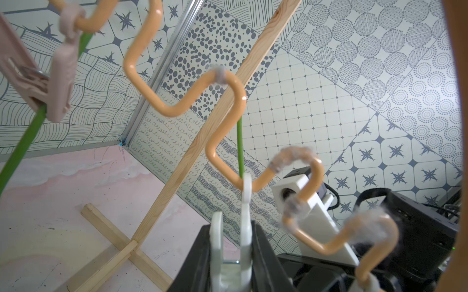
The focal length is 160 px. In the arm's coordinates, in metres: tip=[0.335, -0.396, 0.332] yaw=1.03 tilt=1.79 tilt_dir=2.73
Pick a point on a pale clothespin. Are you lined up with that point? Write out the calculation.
Pale clothespin: at (229, 274)
Going straight down, the gripper lands at: (230, 234)
Error right in the image ≈ -0.004 m
Error up in the image ≈ -0.029 m
Image right, in the arm's axes = (cos(yaw), sin(yaw)) = (cos(1.03), sin(1.03)) = (0.515, 0.857)
Image up, in the arm's axes = (-sin(yaw), cos(yaw)) = (-0.857, 0.515)
Move = error right · image right + error up · image up = -0.004 · (0.515, 0.857) + (-0.029) · (-0.857, 0.515) = (0.023, -0.018) m
New position = tip + move = (0.335, -0.396) + (0.023, -0.018) = (0.358, -0.414) m
Distance to move = √(0.023² + (-0.018)²) = 0.029 m
Lined up (within 0.02 m)? 0.029 ≥ 0.02, so no
